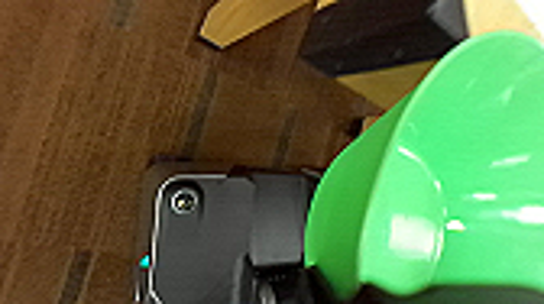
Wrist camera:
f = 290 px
How far away from the viewer does the surface at (312,95) sit?
Depth: 112.4 cm.
Where in the image do you see a brown wooden floor, and how far from the camera (in centimetres)? If it isn't there, say "N/A".
(89,121), 80.8 cm
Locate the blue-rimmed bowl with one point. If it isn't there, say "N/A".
N/A
